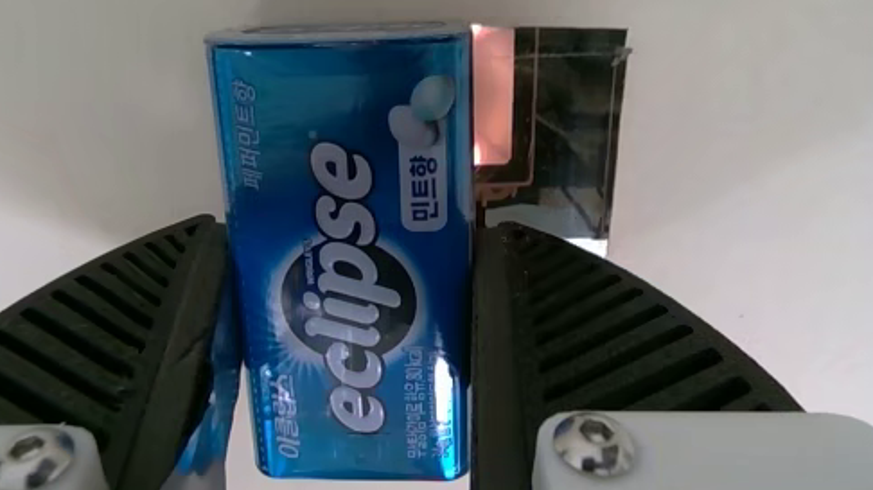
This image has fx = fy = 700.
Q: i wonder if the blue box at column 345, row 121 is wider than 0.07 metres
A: Nope
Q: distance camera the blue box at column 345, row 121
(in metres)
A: Around 0.099 metres.
